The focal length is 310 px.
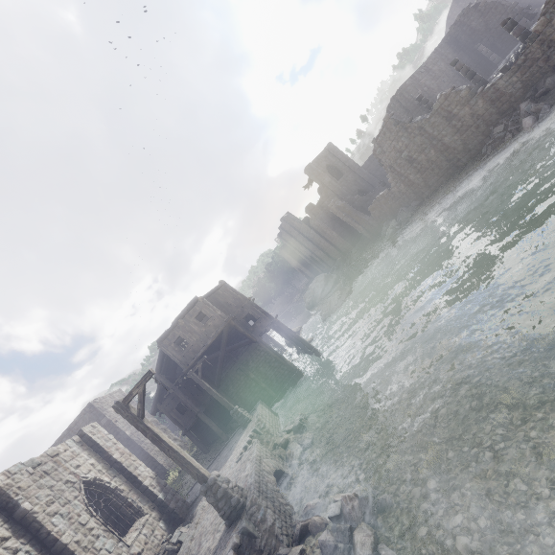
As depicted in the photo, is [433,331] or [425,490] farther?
[433,331]

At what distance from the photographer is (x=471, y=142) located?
2158 cm

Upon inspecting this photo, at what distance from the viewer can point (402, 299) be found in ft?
56.5

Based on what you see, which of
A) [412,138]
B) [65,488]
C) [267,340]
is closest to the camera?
[65,488]

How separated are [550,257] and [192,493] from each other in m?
21.0

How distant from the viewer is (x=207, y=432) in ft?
92.0

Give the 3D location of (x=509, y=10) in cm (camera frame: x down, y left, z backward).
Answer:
(-2595, -2259, -2980)

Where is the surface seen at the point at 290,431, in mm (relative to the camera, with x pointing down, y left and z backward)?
(7345, -666, -14377)

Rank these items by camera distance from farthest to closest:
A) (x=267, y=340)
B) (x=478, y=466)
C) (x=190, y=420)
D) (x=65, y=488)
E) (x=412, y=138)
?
(x=267, y=340), (x=190, y=420), (x=412, y=138), (x=65, y=488), (x=478, y=466)

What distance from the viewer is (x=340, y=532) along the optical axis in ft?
21.4

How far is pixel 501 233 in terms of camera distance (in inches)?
489

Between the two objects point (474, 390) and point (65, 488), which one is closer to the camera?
point (474, 390)

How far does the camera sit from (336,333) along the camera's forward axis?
25701 millimetres

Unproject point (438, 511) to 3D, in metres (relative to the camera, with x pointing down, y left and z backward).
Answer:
(4.35, -3.00, -5.50)

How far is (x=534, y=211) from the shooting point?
11339 millimetres

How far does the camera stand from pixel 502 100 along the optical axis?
1834cm

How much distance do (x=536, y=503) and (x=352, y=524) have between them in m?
3.83

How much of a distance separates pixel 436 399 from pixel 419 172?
2362cm

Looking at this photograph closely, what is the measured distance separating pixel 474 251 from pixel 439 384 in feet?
25.3

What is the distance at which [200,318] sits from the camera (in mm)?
27907

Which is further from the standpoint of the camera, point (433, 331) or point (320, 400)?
point (320, 400)

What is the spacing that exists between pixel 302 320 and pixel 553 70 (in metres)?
42.9

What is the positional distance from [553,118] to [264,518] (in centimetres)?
2087
